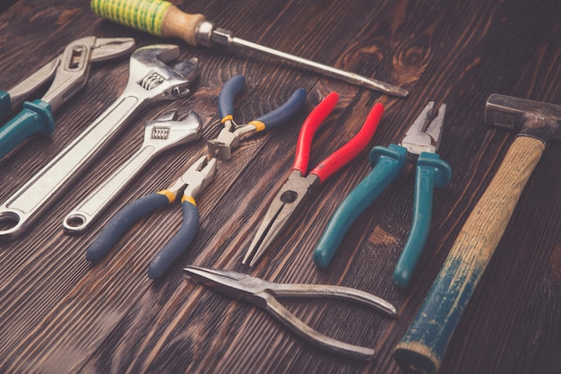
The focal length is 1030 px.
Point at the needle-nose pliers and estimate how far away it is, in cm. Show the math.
Location: (291, 290)
Edges: (185, 270), (395, 315)
Size in pixels = √((395 − 185)² + (315 − 270)²) = 215 px
Actual size ≈ 13.0 cm
Distance from the camera = focal length × actual size ÷ size in pixels = 1030 × 13.0 ÷ 215 = 62.3 cm
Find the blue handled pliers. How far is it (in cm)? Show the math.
Location: (382, 178)
Edges: (323, 266), (444, 105)
Size in pixels = √((444 − 323)² + (266 − 105)²) = 201 px
Actual size ≈ 13.1 cm
Distance from the camera = focal length × actual size ÷ size in pixels = 1030 × 13.1 ÷ 201 = 67.1 cm
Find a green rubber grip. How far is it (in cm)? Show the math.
Location: (421, 213)
Edges: (401, 286), (435, 153)
Size in pixels = √((435 − 401)² + (286 − 153)²) = 137 px
Actual size ≈ 8.7 cm
Distance from the camera = focal length × actual size ÷ size in pixels = 1030 × 8.7 ÷ 137 = 65.4 cm
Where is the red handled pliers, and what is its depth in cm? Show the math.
Location: (314, 178)
Edges: (244, 263), (376, 103)
Size in pixels = √((376 − 244)² + (263 − 103)²) = 207 px
Actual size ≈ 13.9 cm
Distance from the camera = focal length × actual size ÷ size in pixels = 1030 × 13.9 ÷ 207 = 69.2 cm
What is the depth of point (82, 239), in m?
0.68
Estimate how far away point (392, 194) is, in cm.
69.4
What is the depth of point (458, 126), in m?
0.74
